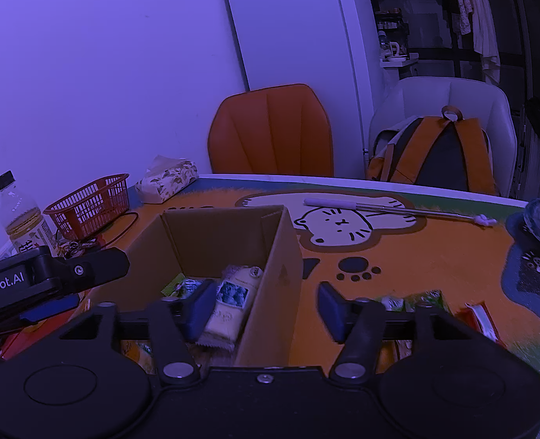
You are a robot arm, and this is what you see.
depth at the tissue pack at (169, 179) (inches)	26
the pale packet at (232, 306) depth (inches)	10
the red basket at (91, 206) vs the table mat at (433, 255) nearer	table mat
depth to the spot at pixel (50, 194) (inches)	25
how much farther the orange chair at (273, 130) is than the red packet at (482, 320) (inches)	36
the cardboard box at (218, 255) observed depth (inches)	14
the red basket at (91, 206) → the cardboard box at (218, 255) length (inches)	16
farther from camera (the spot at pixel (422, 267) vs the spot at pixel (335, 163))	spot at pixel (335, 163)
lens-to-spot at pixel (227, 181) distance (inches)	27
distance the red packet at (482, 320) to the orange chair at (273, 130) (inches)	41
